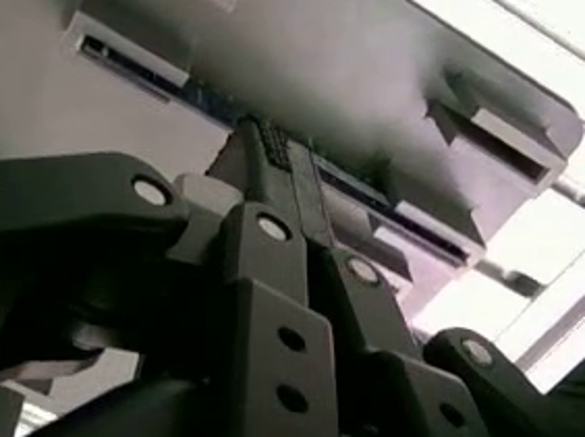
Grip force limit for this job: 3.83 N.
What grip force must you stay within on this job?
I must keep my grip force within 3.83 N.
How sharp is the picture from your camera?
Somewhat soft and grainy
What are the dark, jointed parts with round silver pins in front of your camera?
Gripper fingers
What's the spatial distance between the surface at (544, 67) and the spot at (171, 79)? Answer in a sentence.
The actual distance between the surface at (544, 67) and the spot at (171, 79) is close to 11.8 cm.
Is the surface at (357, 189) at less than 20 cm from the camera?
No
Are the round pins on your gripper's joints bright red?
No, they're silvery white
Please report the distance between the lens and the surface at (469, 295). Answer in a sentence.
The distance between the lens and the surface at (469, 295) is 31.1 cm.
